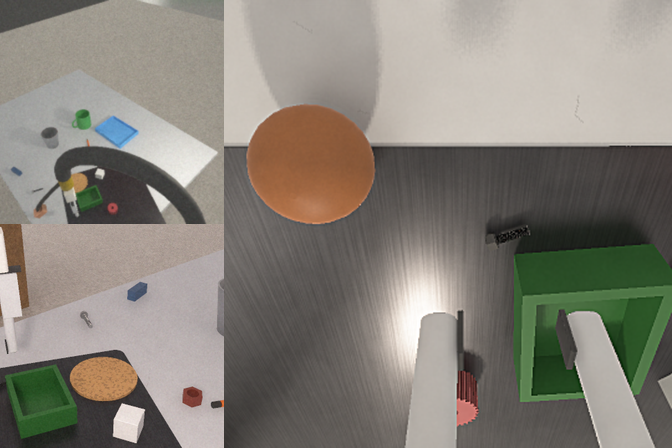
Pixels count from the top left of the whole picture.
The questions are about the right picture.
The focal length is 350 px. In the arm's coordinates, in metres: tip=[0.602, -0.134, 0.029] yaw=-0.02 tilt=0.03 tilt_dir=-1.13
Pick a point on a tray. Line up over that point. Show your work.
Tray: at (589, 282)
Spot straight below the gripper: (495, 229)
Error right in the image ≈ 0.041 m
Error up in the image ≈ -0.014 m
Image right, in the arm's axes = (cos(yaw), sin(yaw)) = (cos(-0.02), sin(-0.02)) = (1.000, -0.020)
Image up, in the arm's axes = (-sin(yaw), cos(yaw)) = (0.020, 1.000)
Move = error right * image right + error up * image up = 0.041 * (1.000, -0.020) + (-0.014) * (0.020, 1.000) = (0.041, -0.015) m
Goal = tip + move = (0.602, -0.134) + (0.041, -0.015) = (0.643, -0.149) m
Length of the move = sqrt(0.041^2 + (-0.015)^2) = 0.044 m
Lined up before the move (within 0.02 m)? 0.044 >= 0.02, so no
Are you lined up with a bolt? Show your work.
Bolt: at (504, 237)
Spot straight below the gripper: (495, 229)
Error right in the image ≈ 0.003 m
Error up in the image ≈ -0.001 m
Image right, in the arm's axes = (cos(yaw), sin(yaw)) = (cos(-0.02), sin(-0.02)) = (1.000, -0.020)
Image up, in the arm's axes = (-sin(yaw), cos(yaw)) = (0.020, 1.000)
Move = error right * image right + error up * image up = 0.003 * (1.000, -0.020) + (-0.001) * (0.020, 1.000) = (0.003, -0.001) m
Goal = tip + move = (0.602, -0.134) + (0.003, -0.001) = (0.605, -0.135) m
Length of the move = sqrt(0.003^2 + (-0.001)^2) = 0.003 m
Lined up (within 0.02 m)? 0.003 < 0.02, so yes
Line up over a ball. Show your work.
Ball: at (310, 163)
Spot straight below the gripper: (495, 229)
Error right in the image ≈ -0.065 m
Error up in the image ≈ 0.057 m
Image right, in the arm's axes = (cos(yaw), sin(yaw)) = (cos(-0.02), sin(-0.02)) = (1.000, -0.020)
Image up, in the arm's axes = (-sin(yaw), cos(yaw)) = (0.020, 1.000)
Move = error right * image right + error up * image up = -0.065 * (1.000, -0.020) + 0.057 * (0.020, 1.000) = (-0.064, 0.058) m
Goal = tip + move = (0.602, -0.134) + (-0.064, 0.058) = (0.538, -0.076) m
Length of the move = sqrt((-0.064)^2 + 0.058^2) = 0.086 m
Lined up before the move (within 0.02 m)? 0.086 >= 0.02, so no
